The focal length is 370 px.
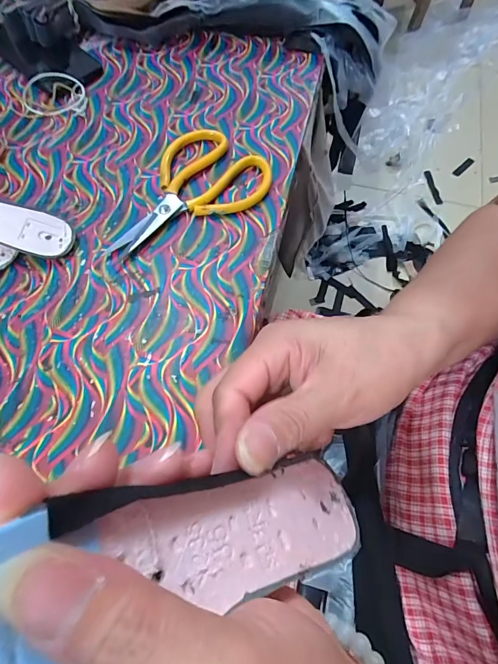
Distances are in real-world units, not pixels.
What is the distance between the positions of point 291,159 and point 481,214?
0.665 ft

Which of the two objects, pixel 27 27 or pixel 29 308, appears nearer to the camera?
pixel 29 308

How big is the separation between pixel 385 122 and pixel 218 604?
64.29 inches

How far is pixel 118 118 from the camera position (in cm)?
43.3

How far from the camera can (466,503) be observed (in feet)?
0.878

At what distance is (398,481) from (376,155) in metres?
1.332

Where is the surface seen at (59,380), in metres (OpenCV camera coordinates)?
(-0.159, 0.041, 0.307)

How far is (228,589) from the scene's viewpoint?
12.0cm

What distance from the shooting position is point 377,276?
115.0cm

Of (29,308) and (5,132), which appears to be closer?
(29,308)

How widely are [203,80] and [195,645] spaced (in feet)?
1.780

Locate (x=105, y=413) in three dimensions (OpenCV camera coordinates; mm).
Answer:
(-116, 66, 296)

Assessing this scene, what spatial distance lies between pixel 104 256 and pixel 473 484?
1.207 feet

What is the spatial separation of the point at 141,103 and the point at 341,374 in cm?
44.1

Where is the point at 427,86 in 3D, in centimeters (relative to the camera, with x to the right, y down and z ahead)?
(73.4, -101.0, 150.5)

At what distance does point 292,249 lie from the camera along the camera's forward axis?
66.7 centimetres

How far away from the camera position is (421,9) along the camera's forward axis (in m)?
1.567

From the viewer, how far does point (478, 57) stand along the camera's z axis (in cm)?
156.5

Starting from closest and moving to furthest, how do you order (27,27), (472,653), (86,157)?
(472,653)
(86,157)
(27,27)

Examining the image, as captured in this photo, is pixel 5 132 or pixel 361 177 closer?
pixel 5 132

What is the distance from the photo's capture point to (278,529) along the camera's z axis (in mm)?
147

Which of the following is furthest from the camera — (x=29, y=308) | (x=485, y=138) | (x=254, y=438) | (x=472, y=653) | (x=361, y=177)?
(x=485, y=138)

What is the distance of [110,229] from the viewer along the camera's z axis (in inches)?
14.67
